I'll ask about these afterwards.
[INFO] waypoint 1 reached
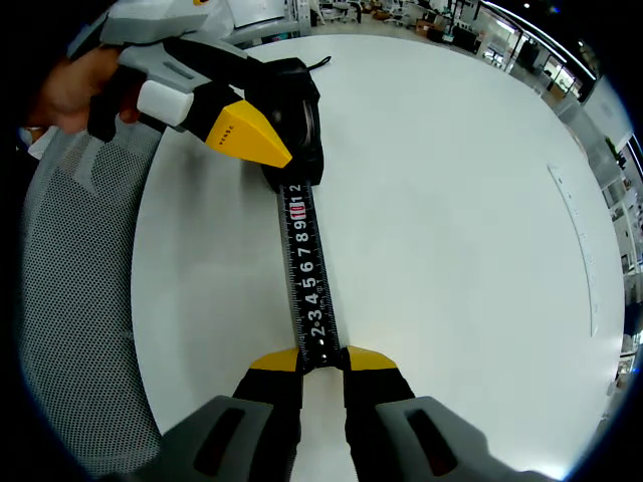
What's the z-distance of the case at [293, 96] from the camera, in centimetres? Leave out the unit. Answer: 10.1
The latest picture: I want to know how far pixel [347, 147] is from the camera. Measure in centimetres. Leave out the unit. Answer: 17.3
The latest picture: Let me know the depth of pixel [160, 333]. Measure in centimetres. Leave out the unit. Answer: 12.8
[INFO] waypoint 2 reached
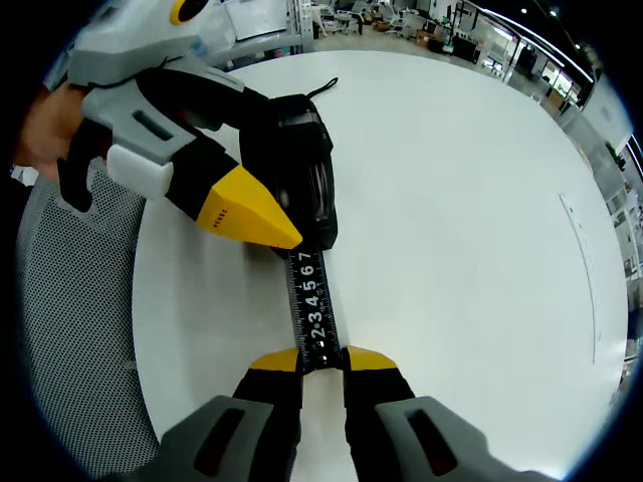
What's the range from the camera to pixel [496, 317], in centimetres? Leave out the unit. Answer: 12.3
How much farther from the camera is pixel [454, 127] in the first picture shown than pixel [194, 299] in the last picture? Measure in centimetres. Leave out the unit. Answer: 4.6
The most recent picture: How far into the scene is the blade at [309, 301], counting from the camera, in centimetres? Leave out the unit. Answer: 12.1
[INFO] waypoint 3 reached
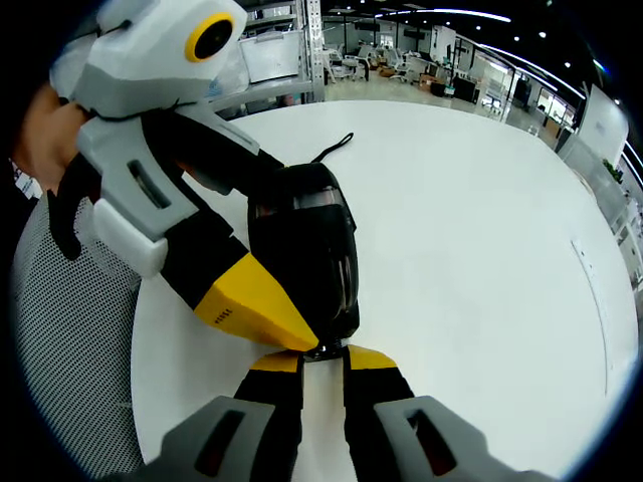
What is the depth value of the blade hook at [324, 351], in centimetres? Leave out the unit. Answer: 11.2
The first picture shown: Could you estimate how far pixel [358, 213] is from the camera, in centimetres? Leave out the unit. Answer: 15.3
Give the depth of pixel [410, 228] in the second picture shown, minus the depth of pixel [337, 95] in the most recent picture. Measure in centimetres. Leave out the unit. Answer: -242.9
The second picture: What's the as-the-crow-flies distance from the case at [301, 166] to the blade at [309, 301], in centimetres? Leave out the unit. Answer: 7.5
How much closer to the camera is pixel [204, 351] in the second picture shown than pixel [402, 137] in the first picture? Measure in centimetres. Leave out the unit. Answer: 5.2
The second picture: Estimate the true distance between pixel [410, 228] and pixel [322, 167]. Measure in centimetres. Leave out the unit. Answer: 9.1
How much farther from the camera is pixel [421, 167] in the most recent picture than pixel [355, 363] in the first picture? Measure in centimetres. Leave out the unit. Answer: 14.2
